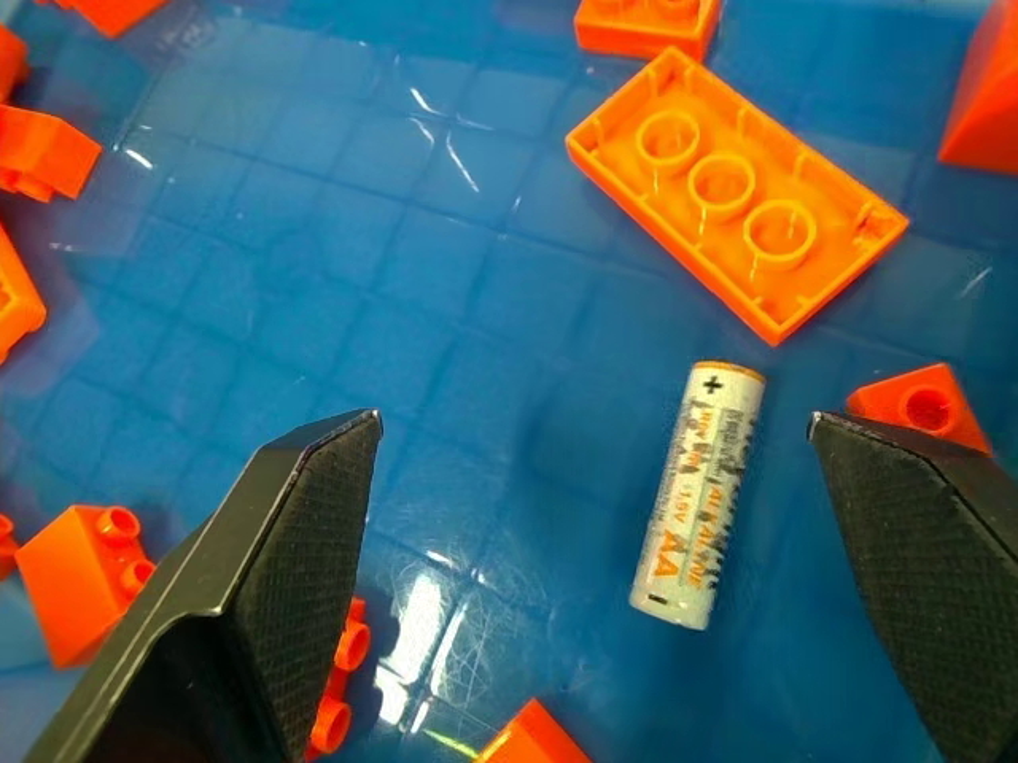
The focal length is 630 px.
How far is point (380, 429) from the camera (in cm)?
10.4
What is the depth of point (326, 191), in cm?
17.2
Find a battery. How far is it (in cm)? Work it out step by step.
Position in the image: (694, 509)
Edge pixels: (666, 618), (734, 365)
Apparent size = sqrt((734 - 666)^2 + (618 - 365)^2) = 262 px
Physical size: about 4.7 cm
Depth = focal length * physical size / apparent size = 630 * 4.7 / 262 = 11.3 cm
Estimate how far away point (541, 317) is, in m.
0.144
